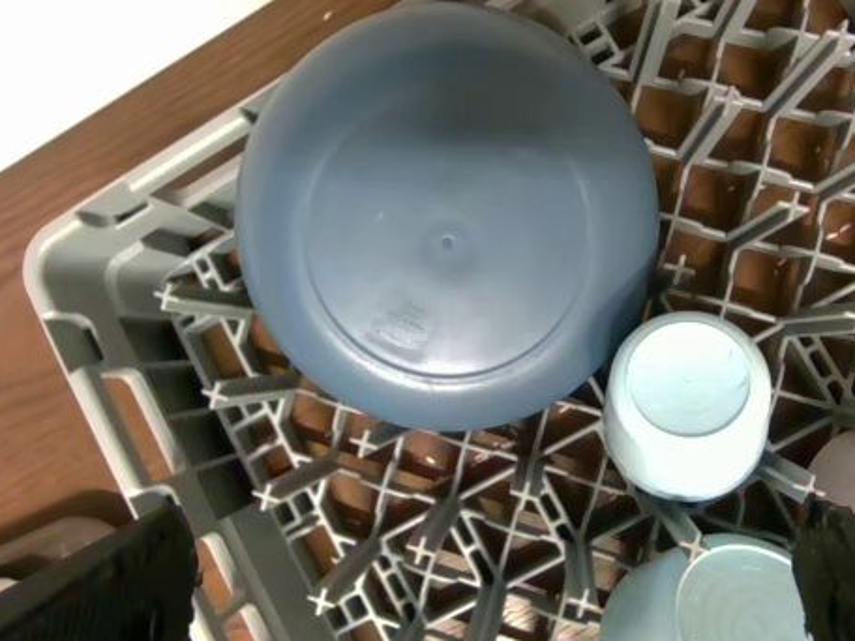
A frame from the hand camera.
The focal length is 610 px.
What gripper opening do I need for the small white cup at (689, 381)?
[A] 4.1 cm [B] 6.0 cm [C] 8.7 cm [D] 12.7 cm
[B]
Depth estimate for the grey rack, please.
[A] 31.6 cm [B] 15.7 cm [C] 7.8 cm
[A]
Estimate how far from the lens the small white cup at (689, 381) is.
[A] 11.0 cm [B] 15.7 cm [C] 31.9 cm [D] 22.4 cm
[D]
